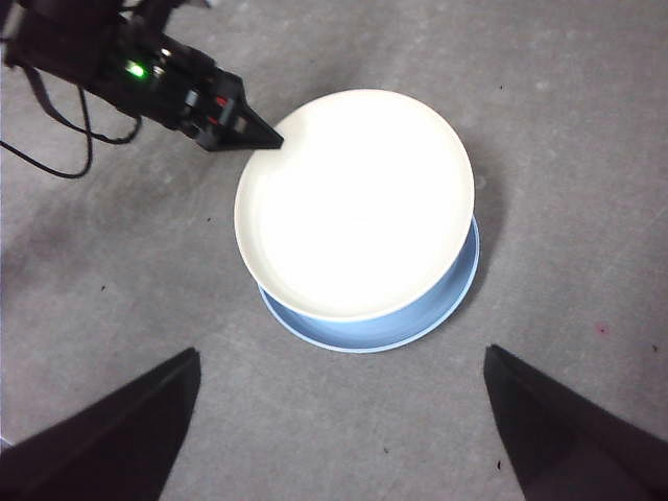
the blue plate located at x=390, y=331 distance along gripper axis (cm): 23.7
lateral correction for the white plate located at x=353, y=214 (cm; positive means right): 0.9
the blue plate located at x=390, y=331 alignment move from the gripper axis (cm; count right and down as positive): 4.0, 13.4
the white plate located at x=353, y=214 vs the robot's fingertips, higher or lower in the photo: higher
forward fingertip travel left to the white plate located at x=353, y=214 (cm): 28.2
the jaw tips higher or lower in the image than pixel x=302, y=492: higher
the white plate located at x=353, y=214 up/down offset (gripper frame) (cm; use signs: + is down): 4.6
